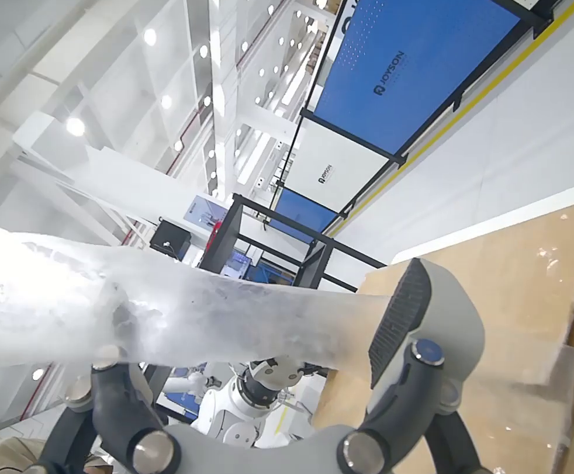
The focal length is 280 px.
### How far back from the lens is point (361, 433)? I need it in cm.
5.7 centimeters

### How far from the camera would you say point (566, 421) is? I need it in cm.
12.6 centimeters

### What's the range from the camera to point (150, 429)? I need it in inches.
2.4 inches

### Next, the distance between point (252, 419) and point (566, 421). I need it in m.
0.368 meters

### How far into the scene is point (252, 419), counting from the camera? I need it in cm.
39.1 centimeters

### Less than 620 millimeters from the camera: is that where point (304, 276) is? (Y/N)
N

